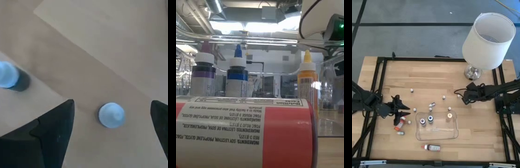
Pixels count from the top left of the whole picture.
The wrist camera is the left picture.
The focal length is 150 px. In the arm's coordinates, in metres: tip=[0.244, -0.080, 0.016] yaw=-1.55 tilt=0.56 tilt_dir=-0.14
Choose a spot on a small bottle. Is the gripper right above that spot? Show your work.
Small bottle: pixel (111, 115)
Going straight down, the gripper lands at: (109, 110)
Gap right in the picture ≈ 0.003 m
Gap up in the picture ≈ -0.004 m
Picture right, in the arm's axes = (cos(yaw), sin(yaw)) = (cos(-1.55), sin(-1.55)) = (0.021, -1.000)
Picture up, in the arm's axes = (-sin(yaw), cos(yaw)) = (1.000, 0.021)
Move = gap right * picture right + gap up * picture up = 0.003 * (0.021, -1.000) + (-0.004) * (1.000, 0.021) = (-0.004, -0.003) m
Goal = tip + move = (0.244, -0.080) + (-0.004, -0.003) = (0.240, -0.083) m
Distance to move = sqrt((-0.004)^2 + (-0.003)^2) = 0.005 m
Lined up (within 0.02 m)? 0.005 < 0.02, so yes
